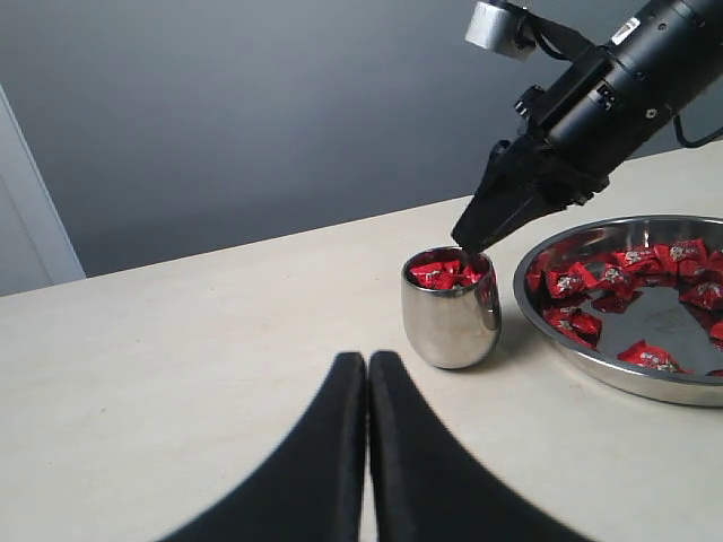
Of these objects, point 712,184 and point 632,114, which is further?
point 712,184

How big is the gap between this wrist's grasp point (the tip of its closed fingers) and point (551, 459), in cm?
28.7

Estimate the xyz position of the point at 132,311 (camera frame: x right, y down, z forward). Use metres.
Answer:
(-0.249, 0.072, 0.615)

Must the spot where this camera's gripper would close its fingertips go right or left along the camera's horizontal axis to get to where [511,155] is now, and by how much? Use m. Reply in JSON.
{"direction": "right", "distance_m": 0.100}

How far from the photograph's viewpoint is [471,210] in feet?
1.341

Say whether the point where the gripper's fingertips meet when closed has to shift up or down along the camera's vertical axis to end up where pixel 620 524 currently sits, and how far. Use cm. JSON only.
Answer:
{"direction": "down", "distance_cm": 12.3}

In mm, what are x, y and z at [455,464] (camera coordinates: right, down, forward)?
(13, 30, 76)

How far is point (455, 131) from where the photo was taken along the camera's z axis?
98.7cm

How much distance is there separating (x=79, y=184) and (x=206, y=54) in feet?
0.974

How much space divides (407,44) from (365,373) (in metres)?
0.874

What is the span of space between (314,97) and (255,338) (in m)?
0.504

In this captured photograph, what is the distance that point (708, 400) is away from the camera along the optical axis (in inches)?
14.10

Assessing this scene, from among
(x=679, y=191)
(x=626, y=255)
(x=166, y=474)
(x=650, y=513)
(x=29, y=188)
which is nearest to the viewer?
(x=650, y=513)

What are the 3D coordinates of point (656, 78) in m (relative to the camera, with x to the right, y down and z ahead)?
(0.170, -0.096, 0.321)

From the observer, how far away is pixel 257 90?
34.99 inches

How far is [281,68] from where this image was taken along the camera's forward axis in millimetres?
878

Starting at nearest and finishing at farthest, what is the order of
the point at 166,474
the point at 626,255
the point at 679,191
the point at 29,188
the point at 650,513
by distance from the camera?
1. the point at 650,513
2. the point at 166,474
3. the point at 626,255
4. the point at 679,191
5. the point at 29,188

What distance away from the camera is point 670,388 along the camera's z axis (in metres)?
0.361

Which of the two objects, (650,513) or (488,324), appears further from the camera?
(488,324)

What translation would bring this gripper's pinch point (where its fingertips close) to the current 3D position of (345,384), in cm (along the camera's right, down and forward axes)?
(-0.4, -0.6, -1.7)

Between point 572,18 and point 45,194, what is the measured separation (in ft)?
2.950

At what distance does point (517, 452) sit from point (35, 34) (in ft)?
2.780

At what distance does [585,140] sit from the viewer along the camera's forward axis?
34.5cm

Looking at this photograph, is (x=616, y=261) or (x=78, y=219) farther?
(x=78, y=219)

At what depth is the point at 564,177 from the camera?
0.359 meters

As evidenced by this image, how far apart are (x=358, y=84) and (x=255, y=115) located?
17.6 cm

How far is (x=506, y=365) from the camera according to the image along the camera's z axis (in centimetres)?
44.3
